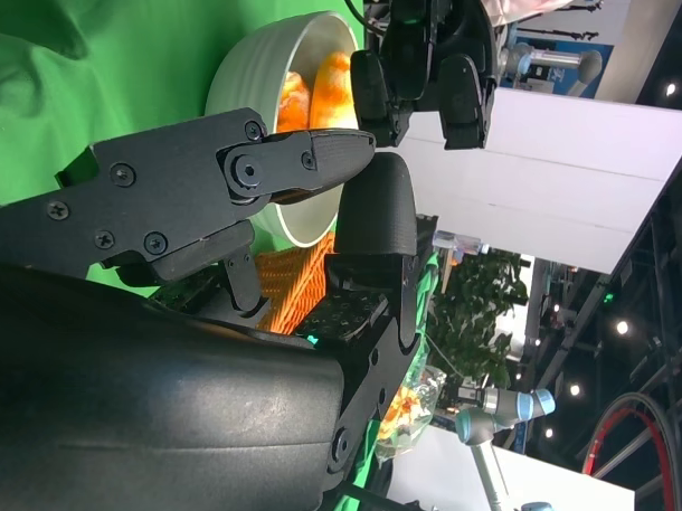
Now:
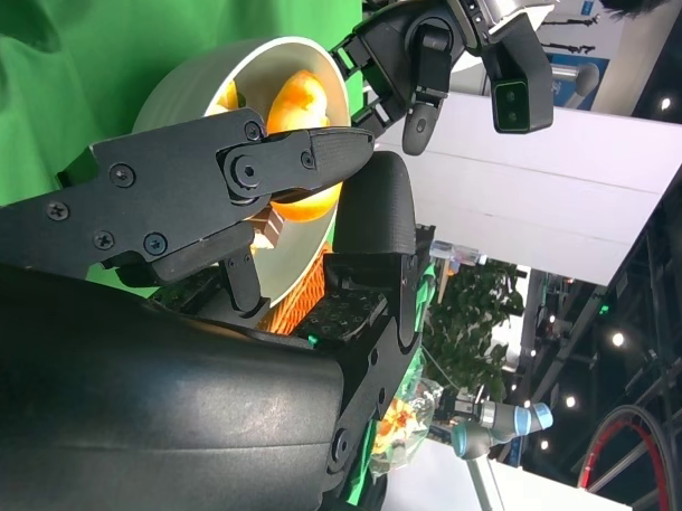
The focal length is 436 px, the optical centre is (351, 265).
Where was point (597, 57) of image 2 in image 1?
[601, 43]
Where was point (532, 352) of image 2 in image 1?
[537, 341]
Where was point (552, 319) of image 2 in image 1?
[557, 308]
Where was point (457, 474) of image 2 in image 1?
[462, 459]
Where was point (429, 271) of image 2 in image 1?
[433, 260]
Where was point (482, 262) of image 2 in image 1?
[484, 251]
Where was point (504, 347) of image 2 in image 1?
[508, 336]
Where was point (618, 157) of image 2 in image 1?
[621, 144]
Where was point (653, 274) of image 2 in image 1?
[658, 262]
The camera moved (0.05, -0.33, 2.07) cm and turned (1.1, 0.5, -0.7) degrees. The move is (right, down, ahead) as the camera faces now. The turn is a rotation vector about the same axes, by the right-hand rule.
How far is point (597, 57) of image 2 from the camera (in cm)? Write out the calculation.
Same point in image 1: (601, 43)
Lens distortion: small
With the camera's turn undone = (601, 43) rotated by (-1.1, -0.5, 0.7) degrees = (596, 57)
Shift in x = 596 - 597 = -1 px, too small to triangulate
Estimated depth ≈ 471.4 cm
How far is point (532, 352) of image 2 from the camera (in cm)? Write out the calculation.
Same point in image 1: (537, 341)
Lens distortion: small
With the camera's turn undone = (537, 341) rotated by (-1.1, -0.5, 0.7) degrees = (532, 352)
Shift in x = 532 - 532 = 0 px, too small to triangulate
Estimated depth ≈ 528.4 cm
